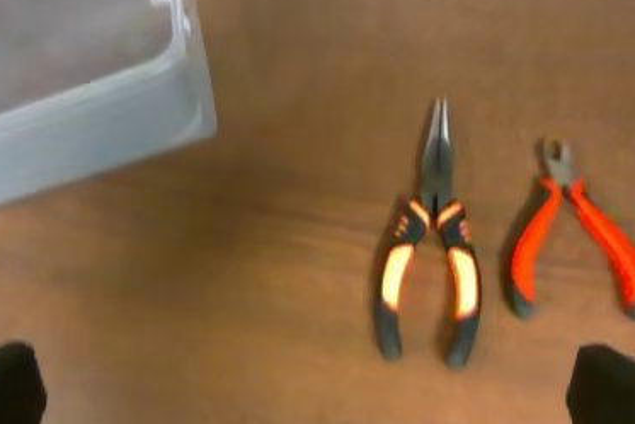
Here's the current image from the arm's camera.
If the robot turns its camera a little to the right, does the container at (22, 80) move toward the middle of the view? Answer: No.
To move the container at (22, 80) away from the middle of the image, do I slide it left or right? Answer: Left.
